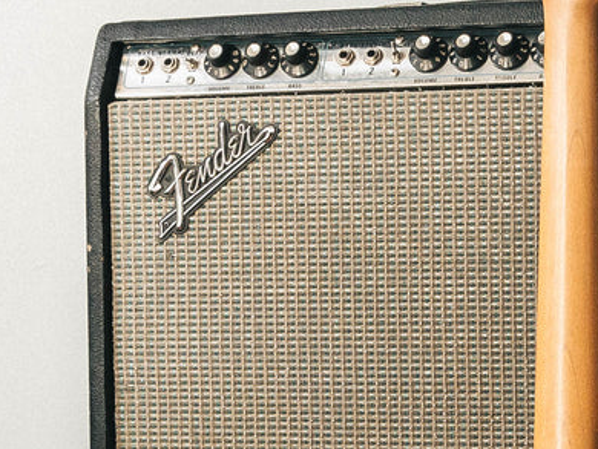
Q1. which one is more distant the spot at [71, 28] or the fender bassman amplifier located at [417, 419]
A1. the spot at [71, 28]

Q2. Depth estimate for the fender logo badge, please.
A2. 1.72 m

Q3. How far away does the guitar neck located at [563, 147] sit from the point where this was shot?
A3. 1.63 m

